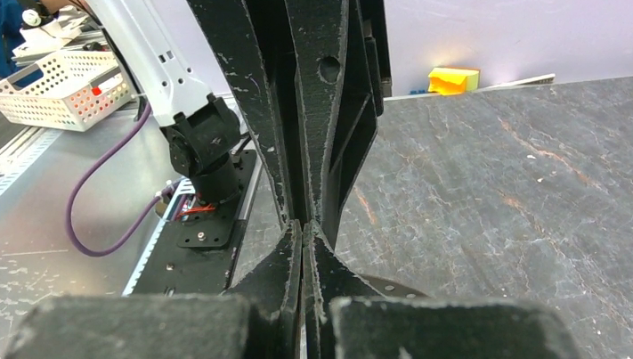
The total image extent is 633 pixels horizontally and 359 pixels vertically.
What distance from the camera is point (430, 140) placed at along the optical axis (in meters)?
0.59

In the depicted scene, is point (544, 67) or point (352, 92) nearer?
point (352, 92)

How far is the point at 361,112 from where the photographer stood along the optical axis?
186mm

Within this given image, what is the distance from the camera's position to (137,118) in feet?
2.56

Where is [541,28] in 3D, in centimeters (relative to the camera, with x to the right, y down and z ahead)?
(38.5, -25.9, 66.5)

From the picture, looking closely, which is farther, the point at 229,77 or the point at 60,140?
the point at 60,140

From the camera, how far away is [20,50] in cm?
117.5

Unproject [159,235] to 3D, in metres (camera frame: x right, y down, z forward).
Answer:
(-0.211, 0.076, 0.512)

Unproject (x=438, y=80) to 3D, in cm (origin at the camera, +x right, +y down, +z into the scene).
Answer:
(22.2, -18.0, 70.6)

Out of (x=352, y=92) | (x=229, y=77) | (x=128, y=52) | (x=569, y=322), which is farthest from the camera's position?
(x=128, y=52)

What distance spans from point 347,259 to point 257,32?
34.3 centimetres

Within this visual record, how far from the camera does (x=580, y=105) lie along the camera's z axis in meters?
0.59

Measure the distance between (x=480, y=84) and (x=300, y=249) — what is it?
732mm

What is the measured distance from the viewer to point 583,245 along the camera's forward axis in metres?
0.41

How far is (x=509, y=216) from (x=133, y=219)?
50.2cm

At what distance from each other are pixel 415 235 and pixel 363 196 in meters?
0.09

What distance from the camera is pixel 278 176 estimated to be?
0.503 feet

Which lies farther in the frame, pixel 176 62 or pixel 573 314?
pixel 176 62

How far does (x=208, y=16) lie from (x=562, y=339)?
135 millimetres

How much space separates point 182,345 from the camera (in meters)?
0.03

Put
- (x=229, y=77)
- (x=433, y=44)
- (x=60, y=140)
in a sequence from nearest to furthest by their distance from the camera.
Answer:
(x=229, y=77), (x=433, y=44), (x=60, y=140)

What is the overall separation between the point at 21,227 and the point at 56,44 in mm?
830

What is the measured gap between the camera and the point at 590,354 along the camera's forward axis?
32.9 cm
